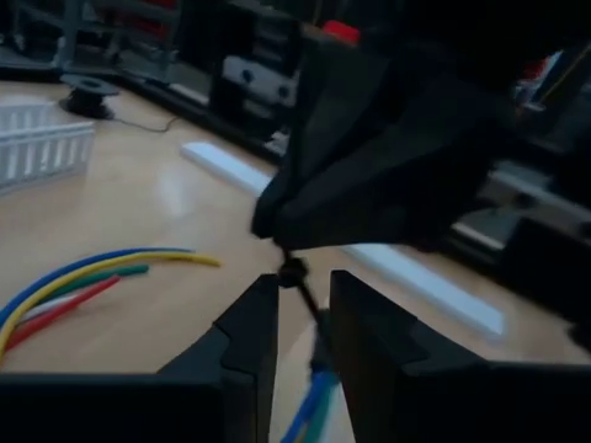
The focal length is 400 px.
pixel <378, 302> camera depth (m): 0.09
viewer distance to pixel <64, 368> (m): 0.18
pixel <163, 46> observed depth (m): 3.78
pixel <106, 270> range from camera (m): 0.25
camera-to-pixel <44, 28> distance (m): 3.14
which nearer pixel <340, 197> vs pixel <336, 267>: pixel <340, 197>
